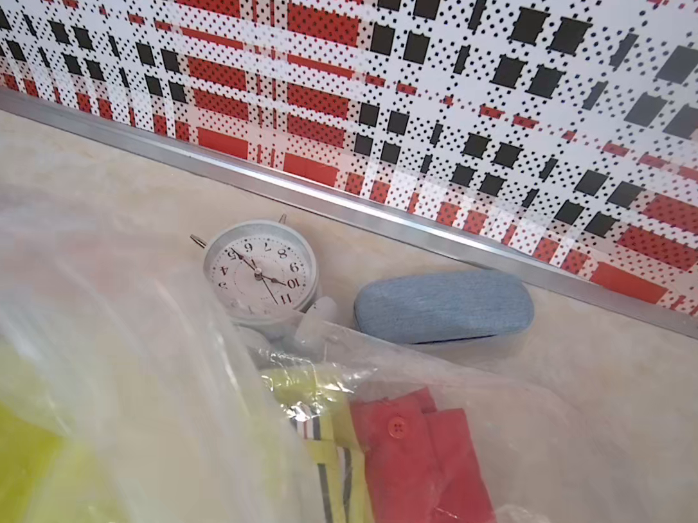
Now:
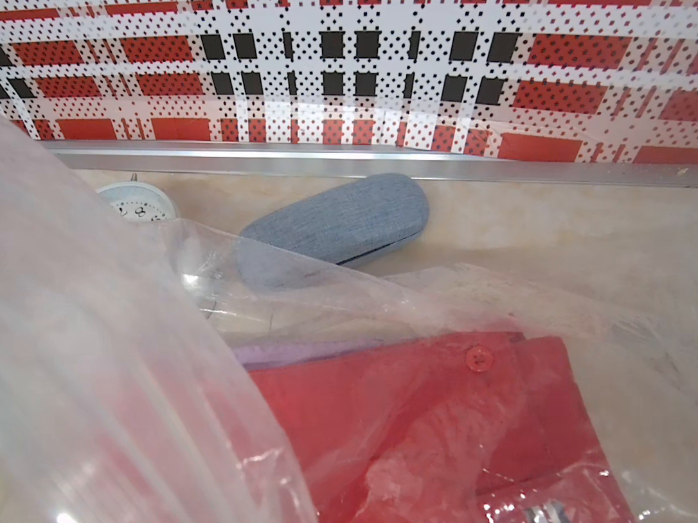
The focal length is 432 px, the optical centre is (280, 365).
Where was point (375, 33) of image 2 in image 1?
[517, 149]
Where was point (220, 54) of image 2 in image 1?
[372, 122]
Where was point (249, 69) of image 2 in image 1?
[392, 141]
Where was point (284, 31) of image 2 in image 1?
[438, 123]
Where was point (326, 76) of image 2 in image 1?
[459, 168]
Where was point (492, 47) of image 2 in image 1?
[616, 191]
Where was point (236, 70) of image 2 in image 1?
[380, 138]
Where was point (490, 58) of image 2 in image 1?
[610, 199]
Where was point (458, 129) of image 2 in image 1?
[561, 246]
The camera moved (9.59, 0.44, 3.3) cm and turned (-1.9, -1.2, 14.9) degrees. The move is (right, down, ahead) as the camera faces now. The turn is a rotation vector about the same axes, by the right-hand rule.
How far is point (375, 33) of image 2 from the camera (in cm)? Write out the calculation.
Match in image 1: (517, 149)
Lens distortion: small, but non-square pixels can throw off triangulation
Depth by eye ≈ 36.6 cm
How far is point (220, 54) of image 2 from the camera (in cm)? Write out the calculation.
Match in image 1: (372, 122)
Lens distortion: small, but non-square pixels can throw off triangulation
Depth by eye ≈ 40.4 cm
